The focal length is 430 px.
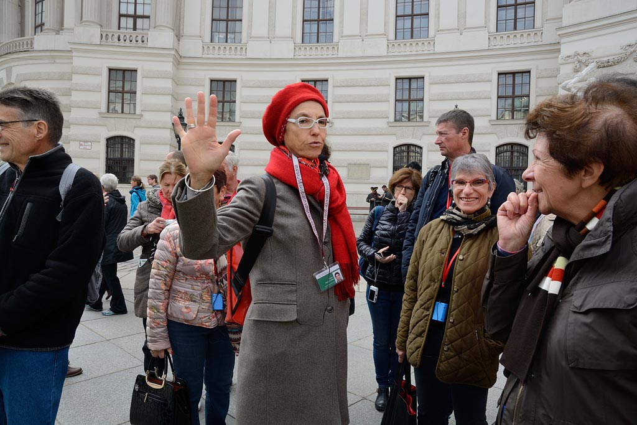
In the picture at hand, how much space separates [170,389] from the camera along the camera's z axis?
8.66ft

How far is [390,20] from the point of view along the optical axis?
20703mm

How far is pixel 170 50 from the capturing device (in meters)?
20.9

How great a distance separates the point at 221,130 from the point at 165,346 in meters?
19.6

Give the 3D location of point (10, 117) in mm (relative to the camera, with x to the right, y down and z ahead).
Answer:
(-1578, -487, 2215)

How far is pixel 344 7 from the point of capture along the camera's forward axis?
21.0 metres

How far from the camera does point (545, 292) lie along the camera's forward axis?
4.82ft

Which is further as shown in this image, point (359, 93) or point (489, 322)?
point (359, 93)

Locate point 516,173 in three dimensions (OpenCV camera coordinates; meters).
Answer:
(8.97, -1.77, 19.58)

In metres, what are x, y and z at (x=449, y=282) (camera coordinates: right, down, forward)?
(0.81, 0.43, 2.69)

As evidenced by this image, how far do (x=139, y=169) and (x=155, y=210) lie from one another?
18158 millimetres

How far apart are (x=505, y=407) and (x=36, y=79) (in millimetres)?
25796

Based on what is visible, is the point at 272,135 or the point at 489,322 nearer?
the point at 489,322

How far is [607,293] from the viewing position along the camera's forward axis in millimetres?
1250

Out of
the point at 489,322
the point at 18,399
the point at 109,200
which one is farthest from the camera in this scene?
the point at 109,200

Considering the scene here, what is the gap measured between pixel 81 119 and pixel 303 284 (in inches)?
883

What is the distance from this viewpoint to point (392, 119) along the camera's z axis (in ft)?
68.5

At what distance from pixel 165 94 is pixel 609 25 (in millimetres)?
18878

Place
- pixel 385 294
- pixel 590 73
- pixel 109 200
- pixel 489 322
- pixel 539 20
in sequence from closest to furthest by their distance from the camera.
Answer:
pixel 489 322
pixel 385 294
pixel 109 200
pixel 590 73
pixel 539 20

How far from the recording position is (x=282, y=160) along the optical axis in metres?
2.09

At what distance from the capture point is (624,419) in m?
1.25

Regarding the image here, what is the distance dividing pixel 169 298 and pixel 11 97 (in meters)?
1.48
